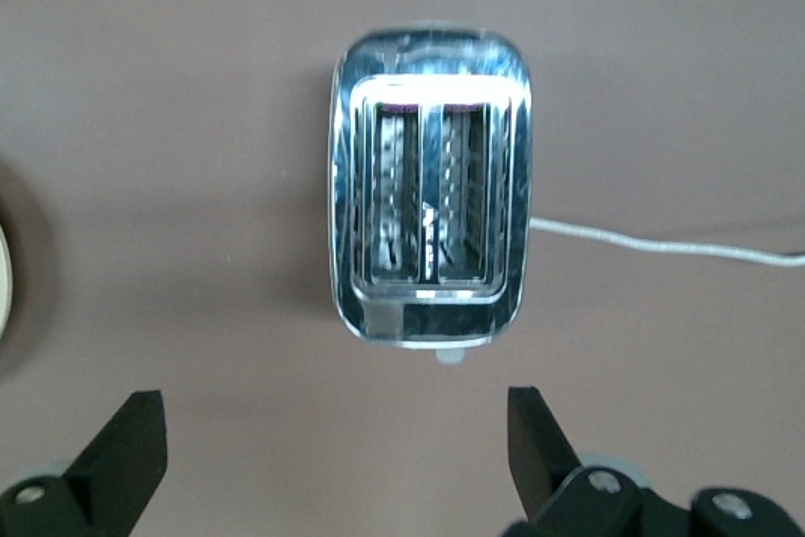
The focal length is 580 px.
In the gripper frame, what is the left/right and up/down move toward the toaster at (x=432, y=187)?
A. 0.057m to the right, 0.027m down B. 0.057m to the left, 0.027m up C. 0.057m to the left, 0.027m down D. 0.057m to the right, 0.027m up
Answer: D
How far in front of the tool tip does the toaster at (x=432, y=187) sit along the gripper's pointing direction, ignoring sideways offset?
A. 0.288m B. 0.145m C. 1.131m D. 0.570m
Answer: A
